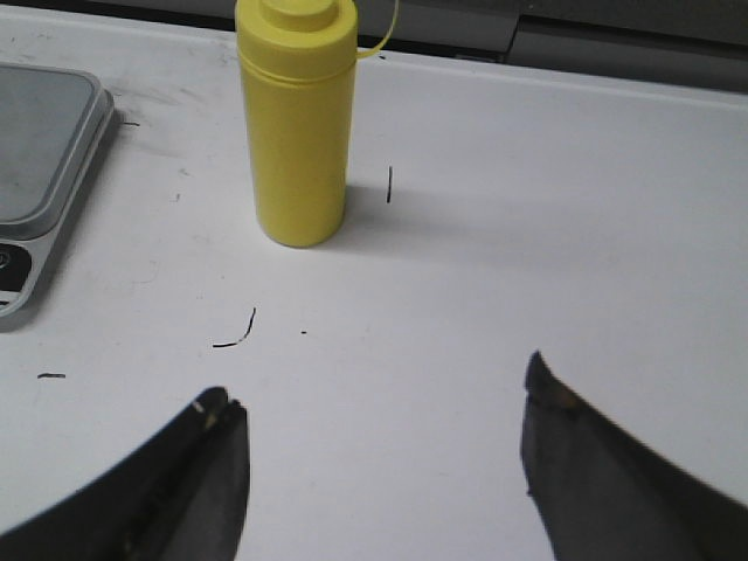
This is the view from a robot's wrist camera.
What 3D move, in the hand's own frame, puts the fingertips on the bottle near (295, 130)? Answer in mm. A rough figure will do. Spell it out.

Left forty-five millimetres, then up thirty-one millimetres, then forward two hundred seventeen millimetres.

